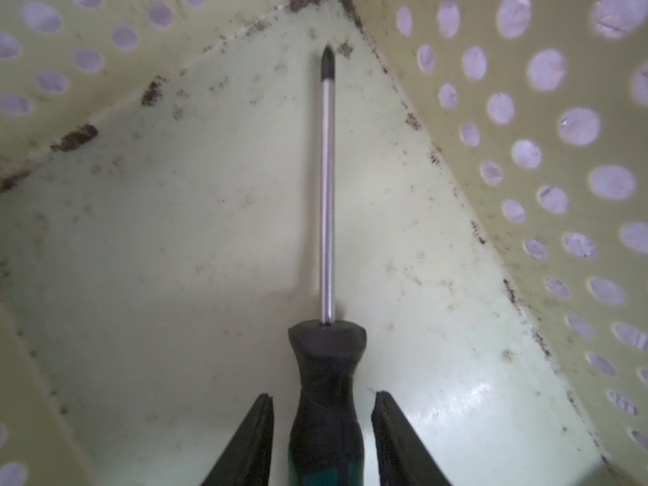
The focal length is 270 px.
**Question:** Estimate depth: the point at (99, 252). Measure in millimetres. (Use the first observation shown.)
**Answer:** 114 mm

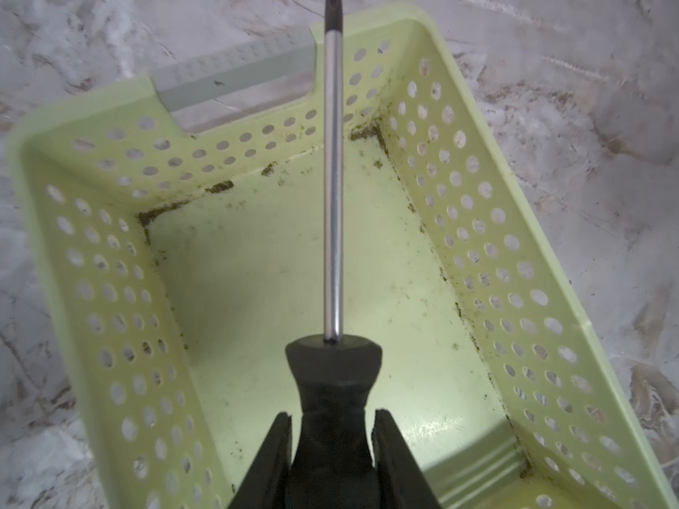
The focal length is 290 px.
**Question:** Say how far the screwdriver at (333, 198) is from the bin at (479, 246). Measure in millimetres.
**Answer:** 119 mm

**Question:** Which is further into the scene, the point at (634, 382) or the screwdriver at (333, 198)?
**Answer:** the point at (634, 382)

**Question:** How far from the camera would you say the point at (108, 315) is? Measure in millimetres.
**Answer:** 129 mm

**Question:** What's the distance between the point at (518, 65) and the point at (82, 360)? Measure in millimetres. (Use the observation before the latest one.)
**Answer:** 177 mm

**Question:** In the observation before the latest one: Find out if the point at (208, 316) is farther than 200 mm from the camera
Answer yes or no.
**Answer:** no

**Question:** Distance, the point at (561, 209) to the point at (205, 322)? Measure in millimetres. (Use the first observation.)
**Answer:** 129 mm

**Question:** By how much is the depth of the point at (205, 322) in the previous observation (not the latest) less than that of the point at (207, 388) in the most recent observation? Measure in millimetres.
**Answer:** 66 mm

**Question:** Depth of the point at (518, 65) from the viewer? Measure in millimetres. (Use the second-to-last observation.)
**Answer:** 71 mm

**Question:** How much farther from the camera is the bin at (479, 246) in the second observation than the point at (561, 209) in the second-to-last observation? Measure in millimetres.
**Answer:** 95 mm

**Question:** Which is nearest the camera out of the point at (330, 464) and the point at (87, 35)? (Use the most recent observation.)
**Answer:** the point at (330, 464)

